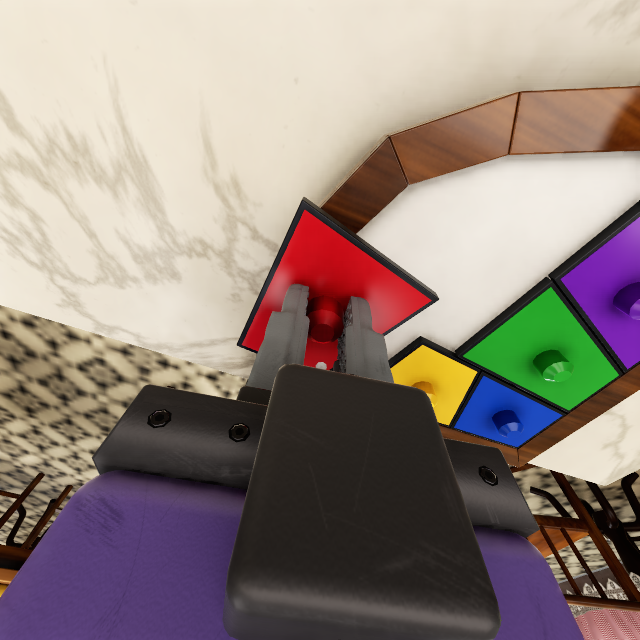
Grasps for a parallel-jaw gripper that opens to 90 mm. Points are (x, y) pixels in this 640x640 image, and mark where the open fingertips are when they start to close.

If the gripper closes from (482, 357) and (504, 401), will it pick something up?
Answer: No

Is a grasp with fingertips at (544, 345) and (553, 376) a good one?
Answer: Yes

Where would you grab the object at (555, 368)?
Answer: [[517, 354], [582, 368]]

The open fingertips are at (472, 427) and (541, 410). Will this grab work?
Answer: Yes

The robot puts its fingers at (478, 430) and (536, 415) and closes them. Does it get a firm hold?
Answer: Yes

